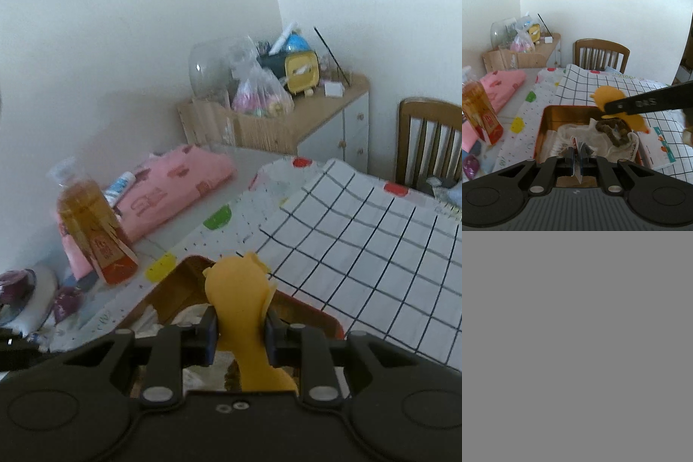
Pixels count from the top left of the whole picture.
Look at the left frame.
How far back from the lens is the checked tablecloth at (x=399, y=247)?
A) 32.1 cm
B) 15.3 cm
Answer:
A) 32.1 cm
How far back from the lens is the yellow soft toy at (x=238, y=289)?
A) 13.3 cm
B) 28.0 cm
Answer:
A) 13.3 cm
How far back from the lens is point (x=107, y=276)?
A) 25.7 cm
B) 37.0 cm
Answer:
B) 37.0 cm
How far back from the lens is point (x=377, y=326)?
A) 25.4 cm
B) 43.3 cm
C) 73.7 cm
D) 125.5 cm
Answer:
A) 25.4 cm
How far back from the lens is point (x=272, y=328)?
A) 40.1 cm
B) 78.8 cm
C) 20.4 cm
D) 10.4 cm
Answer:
D) 10.4 cm
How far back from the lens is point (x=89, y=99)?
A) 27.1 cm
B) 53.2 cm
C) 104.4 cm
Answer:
B) 53.2 cm
